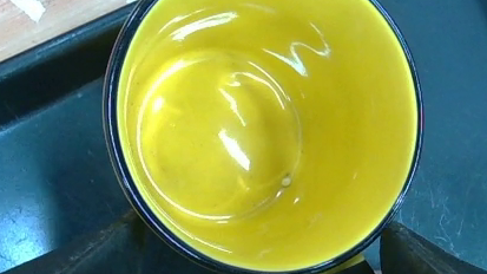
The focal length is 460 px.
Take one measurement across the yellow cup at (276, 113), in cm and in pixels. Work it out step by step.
Real span ≈ 8.3 cm
Opposite edges: (117, 113), (416, 113)
Apparent span = 416 - 117 = 299 px
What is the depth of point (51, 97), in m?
0.178
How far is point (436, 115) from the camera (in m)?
0.236
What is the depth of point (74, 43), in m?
0.163
